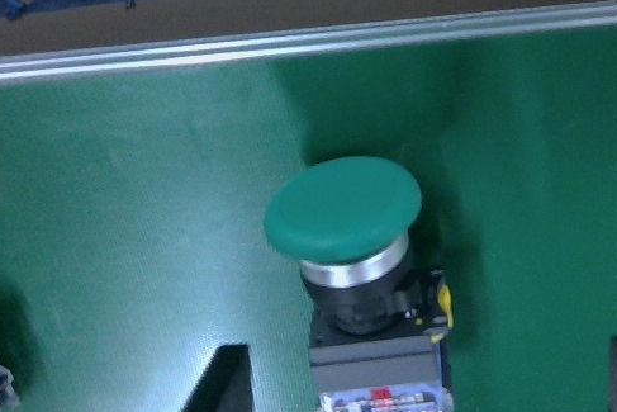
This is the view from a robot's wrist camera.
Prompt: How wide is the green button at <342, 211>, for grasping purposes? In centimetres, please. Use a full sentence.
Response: To fit around the green button at <342, 211>, the fingers should spread 3.9 cm.

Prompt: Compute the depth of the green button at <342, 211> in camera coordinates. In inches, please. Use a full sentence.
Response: Relative to the camera, the green button at <342, 211> sits at a depth of 5.6 in.

